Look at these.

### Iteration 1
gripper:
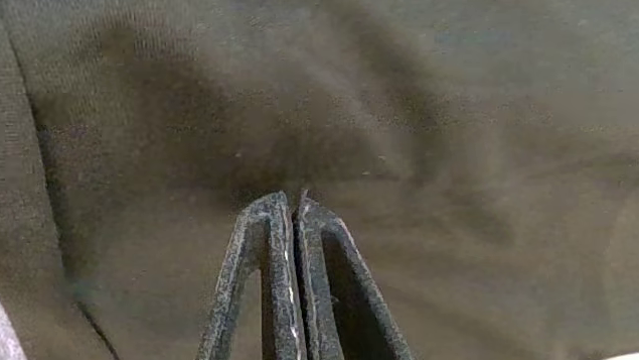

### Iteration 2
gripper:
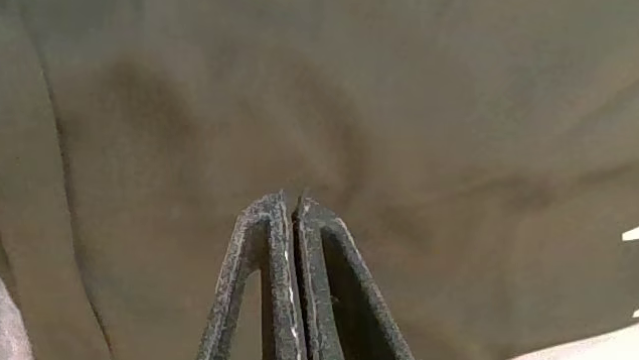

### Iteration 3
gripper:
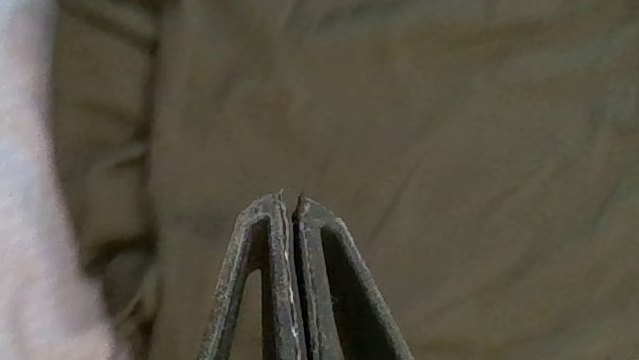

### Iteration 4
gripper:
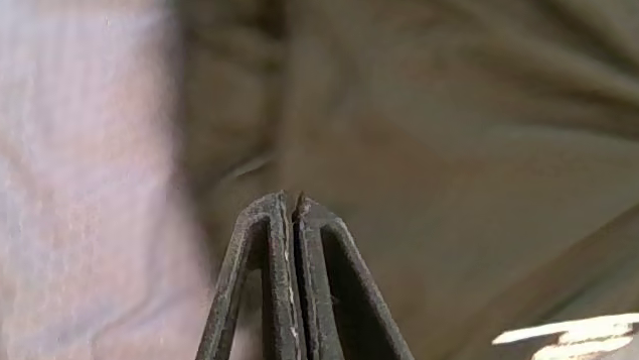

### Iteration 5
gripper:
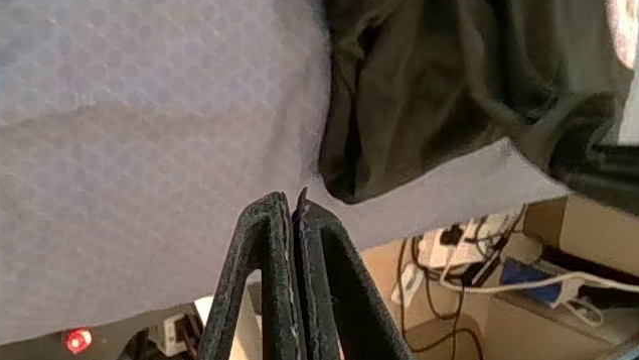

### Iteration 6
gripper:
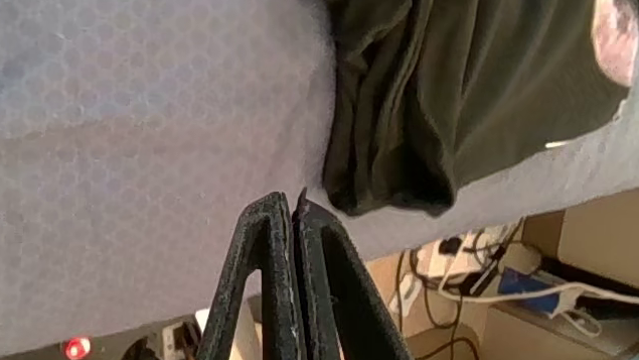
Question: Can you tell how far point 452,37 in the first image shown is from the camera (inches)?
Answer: 5.2 inches.

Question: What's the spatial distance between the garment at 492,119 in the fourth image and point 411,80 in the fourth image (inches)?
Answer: 2.4 inches.

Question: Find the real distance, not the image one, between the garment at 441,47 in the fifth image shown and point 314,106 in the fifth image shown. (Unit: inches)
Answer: 2.4 inches.

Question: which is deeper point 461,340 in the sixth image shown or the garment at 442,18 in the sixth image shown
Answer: Point 461,340 in the sixth image shown.

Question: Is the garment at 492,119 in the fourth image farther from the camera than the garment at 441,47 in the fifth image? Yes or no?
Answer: Yes.

